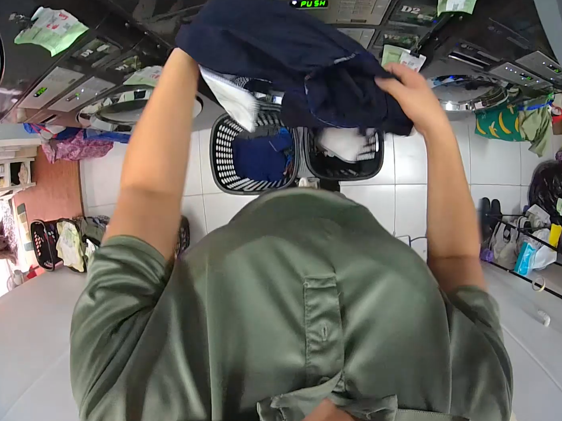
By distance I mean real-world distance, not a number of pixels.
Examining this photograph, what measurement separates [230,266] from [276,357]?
80 mm

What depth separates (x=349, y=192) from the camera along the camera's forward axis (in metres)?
1.47

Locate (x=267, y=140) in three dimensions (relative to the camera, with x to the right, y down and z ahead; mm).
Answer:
(-67, -347, 1182)

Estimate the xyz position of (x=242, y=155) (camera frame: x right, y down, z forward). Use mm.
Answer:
(-195, -280, 1220)

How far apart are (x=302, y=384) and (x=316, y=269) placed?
9.9 cm

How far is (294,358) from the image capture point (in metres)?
0.15

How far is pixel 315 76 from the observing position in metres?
0.28

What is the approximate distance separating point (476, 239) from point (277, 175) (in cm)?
106.7

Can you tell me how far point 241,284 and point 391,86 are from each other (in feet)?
0.97

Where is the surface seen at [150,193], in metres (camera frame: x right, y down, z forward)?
(-0.145, -0.020, 0.245)

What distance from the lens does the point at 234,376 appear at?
137 millimetres

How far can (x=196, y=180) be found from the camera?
145.7cm

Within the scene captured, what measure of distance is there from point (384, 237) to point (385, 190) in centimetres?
123.5

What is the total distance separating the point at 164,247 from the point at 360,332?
208 millimetres

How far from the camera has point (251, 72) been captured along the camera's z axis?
28.1 cm

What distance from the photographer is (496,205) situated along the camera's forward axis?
1236 mm

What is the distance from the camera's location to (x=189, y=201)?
1.47 meters

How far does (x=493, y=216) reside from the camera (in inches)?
47.28
